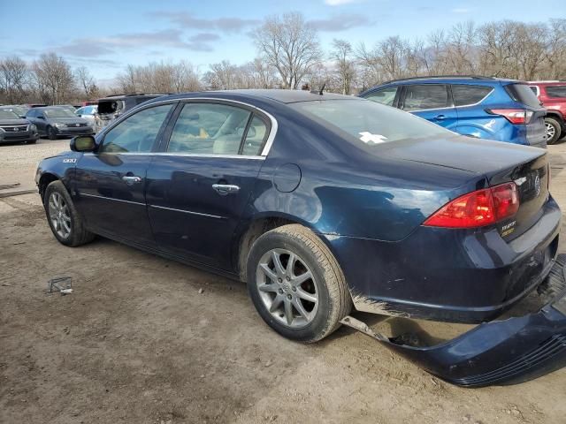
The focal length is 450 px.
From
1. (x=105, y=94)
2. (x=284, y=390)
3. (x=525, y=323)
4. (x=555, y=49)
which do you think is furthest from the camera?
(x=105, y=94)

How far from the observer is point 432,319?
2.25 metres

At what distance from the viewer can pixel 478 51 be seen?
42875 mm

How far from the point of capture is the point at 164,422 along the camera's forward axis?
217 centimetres

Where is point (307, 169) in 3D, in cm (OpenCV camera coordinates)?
(14, -25, 261)

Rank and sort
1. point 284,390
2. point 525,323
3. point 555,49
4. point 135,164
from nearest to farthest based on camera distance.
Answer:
1. point 525,323
2. point 284,390
3. point 135,164
4. point 555,49

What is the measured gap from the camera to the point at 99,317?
3230 millimetres

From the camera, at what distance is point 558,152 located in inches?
423

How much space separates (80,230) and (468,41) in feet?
154

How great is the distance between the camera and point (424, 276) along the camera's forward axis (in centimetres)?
221

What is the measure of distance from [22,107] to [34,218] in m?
23.4

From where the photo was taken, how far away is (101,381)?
249 cm

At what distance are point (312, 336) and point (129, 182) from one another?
199 centimetres

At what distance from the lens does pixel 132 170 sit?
366 cm

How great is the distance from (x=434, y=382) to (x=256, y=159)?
1.63 meters

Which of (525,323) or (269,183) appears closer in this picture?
(525,323)

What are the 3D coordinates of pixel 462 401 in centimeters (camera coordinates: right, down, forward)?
(89, 94, 225)

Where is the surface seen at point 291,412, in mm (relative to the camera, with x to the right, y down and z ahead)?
(41, 977, 2207)

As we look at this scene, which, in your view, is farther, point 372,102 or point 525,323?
point 372,102

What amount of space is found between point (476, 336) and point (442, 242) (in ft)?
1.47

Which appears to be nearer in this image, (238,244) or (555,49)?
(238,244)

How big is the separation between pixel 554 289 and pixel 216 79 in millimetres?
68148

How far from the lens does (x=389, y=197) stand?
2262 mm
